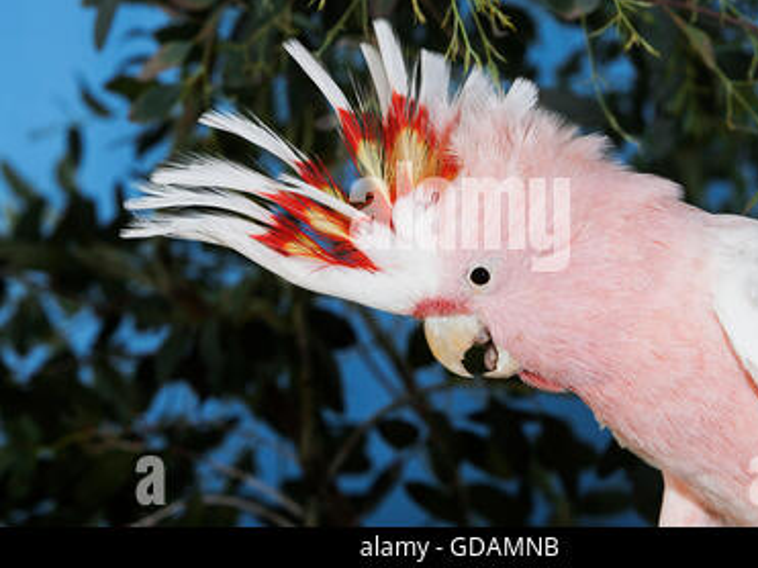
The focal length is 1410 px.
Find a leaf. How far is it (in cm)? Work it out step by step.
Pixel: (497, 505)
Endpoints: (468, 489), (526, 517)
Size in the image = √((526 − 468)² + (517 − 489)²) = 64 px
Physical size ≈ 2.8 cm
Depth = focal length × physical size / size in the image = 1410 × 2.8 / 64 = 61.7 cm
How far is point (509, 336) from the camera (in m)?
0.424
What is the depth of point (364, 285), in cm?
42.2
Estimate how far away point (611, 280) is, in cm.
42.5
